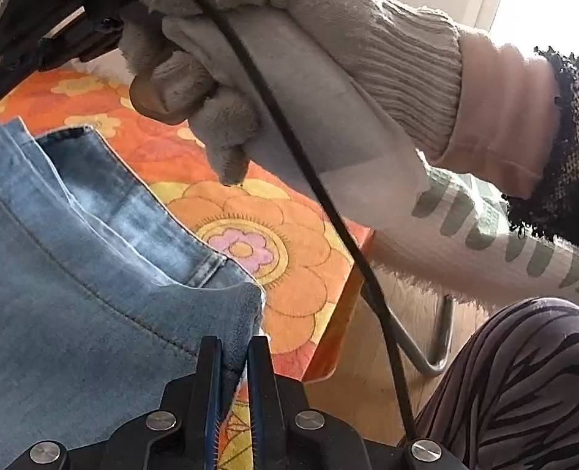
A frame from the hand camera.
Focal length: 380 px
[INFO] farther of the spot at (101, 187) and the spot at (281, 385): the spot at (101, 187)
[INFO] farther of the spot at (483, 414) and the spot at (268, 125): the spot at (483, 414)
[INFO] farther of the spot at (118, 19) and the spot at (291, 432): the spot at (118, 19)
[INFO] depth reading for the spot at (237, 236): 25.0 centimeters
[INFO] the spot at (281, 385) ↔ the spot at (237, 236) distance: 16.7 centimeters
